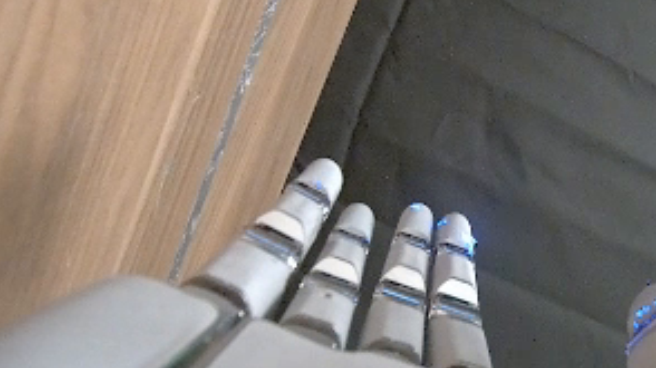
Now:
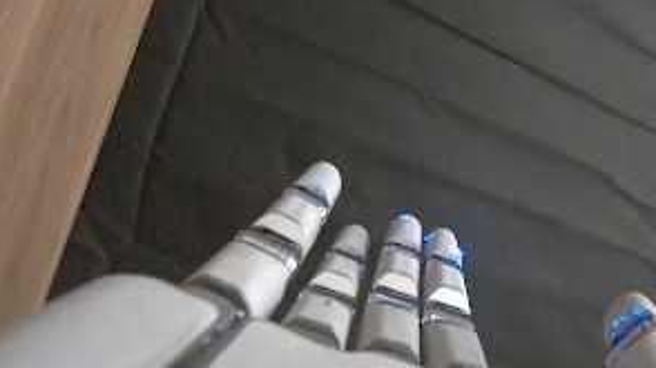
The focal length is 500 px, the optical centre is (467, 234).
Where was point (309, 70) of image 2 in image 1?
[515, 39]
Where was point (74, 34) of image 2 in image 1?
[328, 1]
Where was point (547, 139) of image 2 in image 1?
out of view
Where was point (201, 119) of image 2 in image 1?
[408, 83]
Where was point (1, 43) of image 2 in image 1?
[293, 19]
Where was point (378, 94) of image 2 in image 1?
[581, 69]
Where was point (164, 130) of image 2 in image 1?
[372, 92]
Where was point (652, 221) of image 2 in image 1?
out of view
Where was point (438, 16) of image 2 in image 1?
out of view
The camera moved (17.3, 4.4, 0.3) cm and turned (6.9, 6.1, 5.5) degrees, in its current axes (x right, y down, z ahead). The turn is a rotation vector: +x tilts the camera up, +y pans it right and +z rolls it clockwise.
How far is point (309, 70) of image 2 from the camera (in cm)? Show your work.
In image 1: (515, 39)
Lens distortion: small, but non-square pixels can throw off triangulation
Estimated depth ≈ 62.4 cm
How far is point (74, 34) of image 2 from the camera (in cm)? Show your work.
In image 1: (328, 1)
Lens distortion: small, but non-square pixels can throw off triangulation
Estimated depth ≈ 47.2 cm
